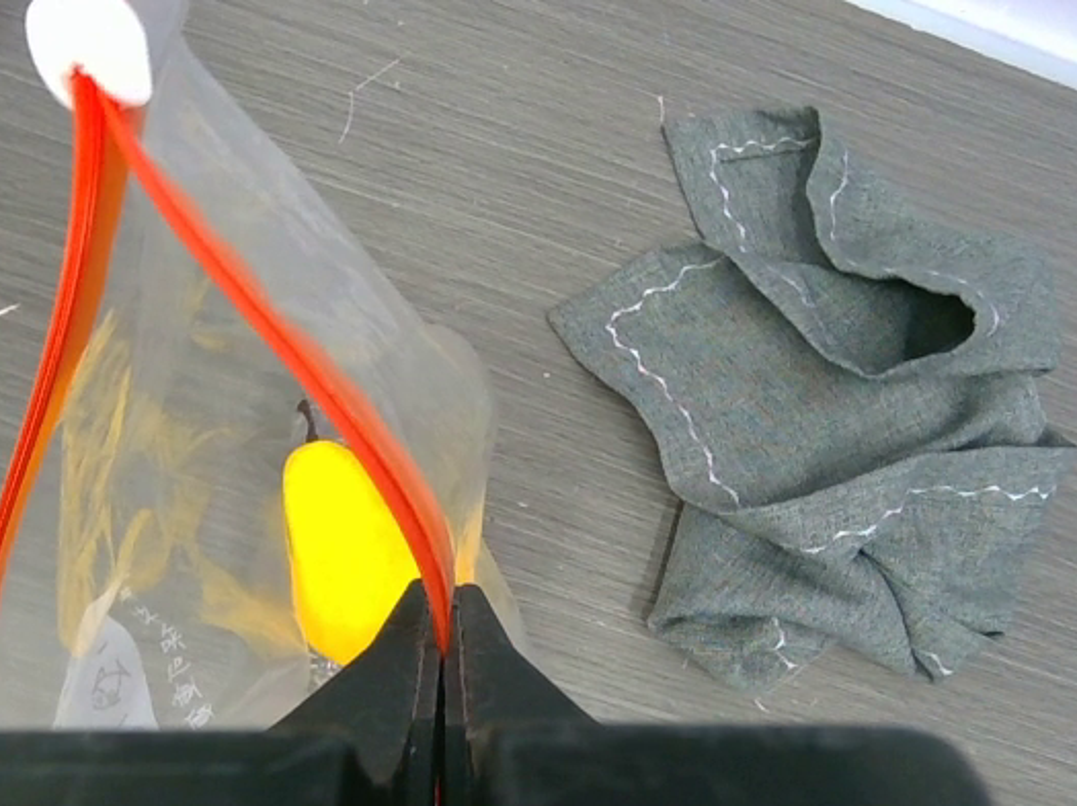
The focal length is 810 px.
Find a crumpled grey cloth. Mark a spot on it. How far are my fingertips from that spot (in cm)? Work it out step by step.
Where the fingertips would meet: at (442, 598), depth ~ 14.9 cm
Crumpled grey cloth: at (838, 409), depth ~ 36.6 cm
Ahead = object depth - fingertip depth = 36.6 - 14.9 = 21.7 cm
Right of the fingertips ~ 17.7 cm
Down from the fingertips ~ -6.0 cm
Total distance = sqrt(ahead**2 + right**2 + down**2) = sqrt(21.7**2 + 17.7**2 + (-6.0)**2) = 28.6 cm
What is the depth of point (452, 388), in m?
0.38
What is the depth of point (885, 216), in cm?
40.5
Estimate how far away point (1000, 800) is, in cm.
37.6
